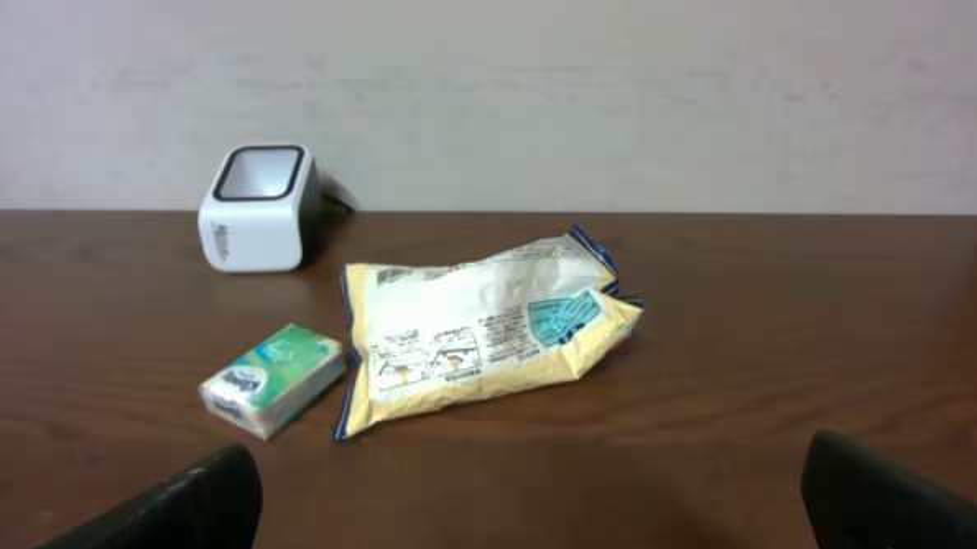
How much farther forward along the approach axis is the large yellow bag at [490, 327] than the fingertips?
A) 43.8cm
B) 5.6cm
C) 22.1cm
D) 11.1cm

C

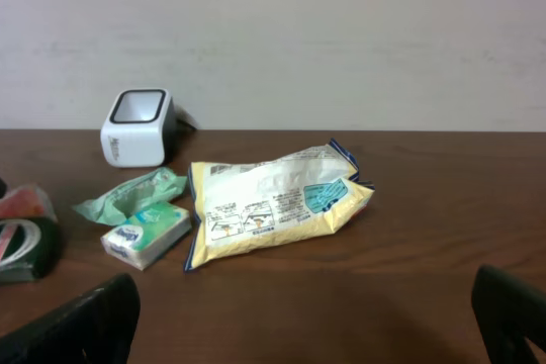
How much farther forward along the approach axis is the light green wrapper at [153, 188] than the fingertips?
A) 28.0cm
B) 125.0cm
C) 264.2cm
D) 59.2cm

A

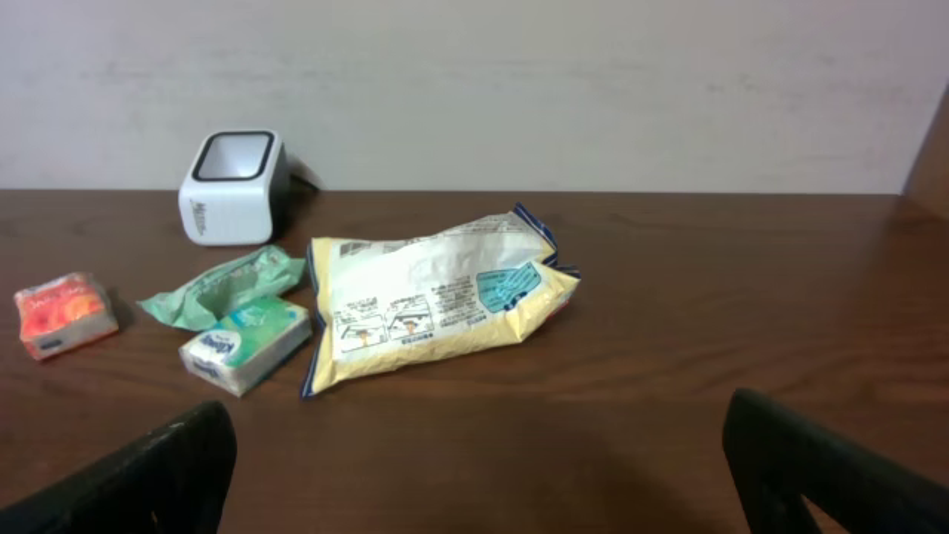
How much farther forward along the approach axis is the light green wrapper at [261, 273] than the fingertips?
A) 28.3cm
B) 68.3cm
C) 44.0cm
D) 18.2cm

A

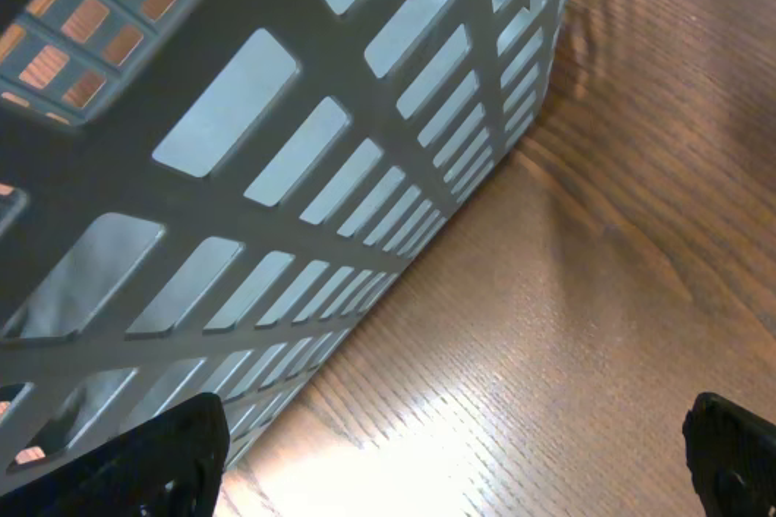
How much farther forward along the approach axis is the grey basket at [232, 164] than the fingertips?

1.2cm

